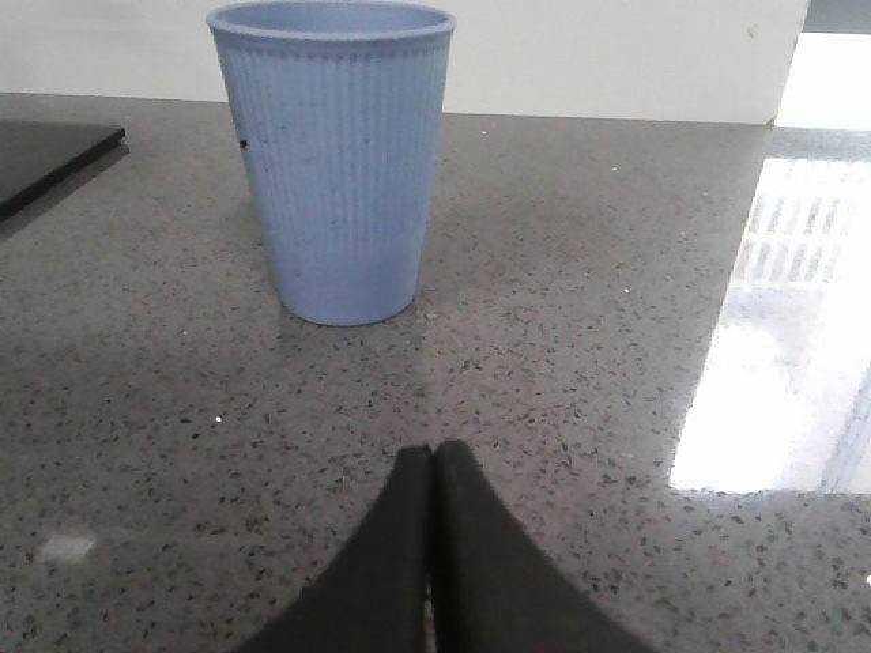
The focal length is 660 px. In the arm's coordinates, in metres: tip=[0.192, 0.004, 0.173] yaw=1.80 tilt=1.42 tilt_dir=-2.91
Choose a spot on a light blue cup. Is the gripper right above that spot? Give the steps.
Light blue cup: pixel (335, 158)
Going straight down, the gripper lands: below the image
Error right in the image ~ -0.031 m
Error up in the image ~ 0.122 m
Image right, in the arm's axes = (cos(yaw), sin(yaw)) = (cos(1.80), sin(1.80)) = (-0.227, 0.974)
Image up, in the arm's axes = (-sin(yaw), cos(yaw)) = (-0.974, -0.227)
Move = error right * image right + error up * image up = -0.031 * (-0.227, 0.974) + 0.122 * (-0.974, -0.227) = (-0.112, -0.058) m
Target = tip + move = (0.192, 0.004) + (-0.112, -0.058) = (0.080, -0.054) m
Distance to move = sqrt((-0.112)**2 + (-0.058)**2) = 0.126 m
Lined up (within 0.02 m)? 0.126 >= 0.02, so no
